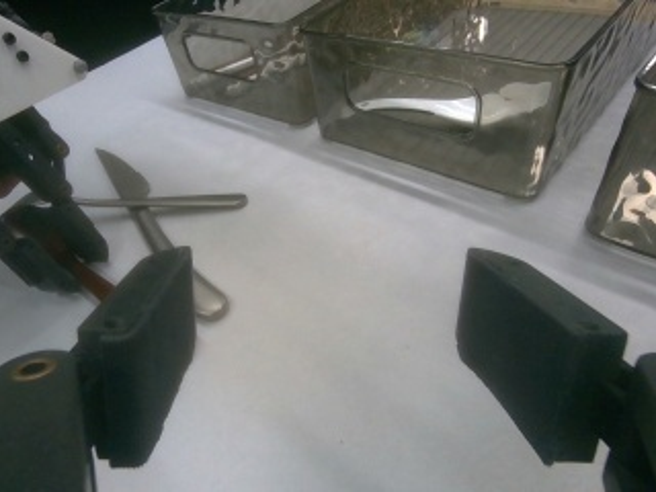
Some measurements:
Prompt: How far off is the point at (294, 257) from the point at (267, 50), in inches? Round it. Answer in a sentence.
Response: The straight-line distance between the point at (267, 50) and the point at (294, 257) is 6 in.

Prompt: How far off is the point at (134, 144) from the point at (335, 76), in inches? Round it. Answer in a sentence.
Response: The straight-line distance between the point at (335, 76) and the point at (134, 144) is 7 in.

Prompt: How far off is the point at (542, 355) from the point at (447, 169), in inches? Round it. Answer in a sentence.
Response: The straight-line distance between the point at (447, 169) and the point at (542, 355) is 8 in.

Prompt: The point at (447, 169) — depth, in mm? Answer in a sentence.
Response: The z-distance from the camera to the point at (447, 169) is 263 mm.

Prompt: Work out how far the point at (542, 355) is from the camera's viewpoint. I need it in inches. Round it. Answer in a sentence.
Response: The point at (542, 355) is at a depth of 3 in.

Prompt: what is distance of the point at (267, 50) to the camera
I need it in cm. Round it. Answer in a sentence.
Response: Seen from the camera, the point at (267, 50) lies at a depth of 30 cm.

